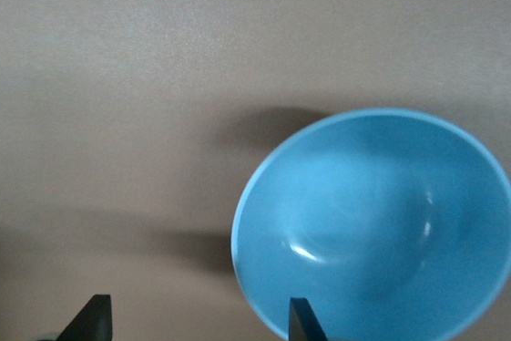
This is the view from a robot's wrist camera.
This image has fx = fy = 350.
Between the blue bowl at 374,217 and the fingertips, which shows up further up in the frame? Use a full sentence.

The blue bowl at 374,217 is further up in the frame.

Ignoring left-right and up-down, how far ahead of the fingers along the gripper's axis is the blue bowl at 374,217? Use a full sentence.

The approach-axis offset between the TCP and the blue bowl at 374,217 is 5.4 cm.

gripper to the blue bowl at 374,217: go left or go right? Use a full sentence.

With respect to the fingers, the blue bowl at 374,217 is located on the right.

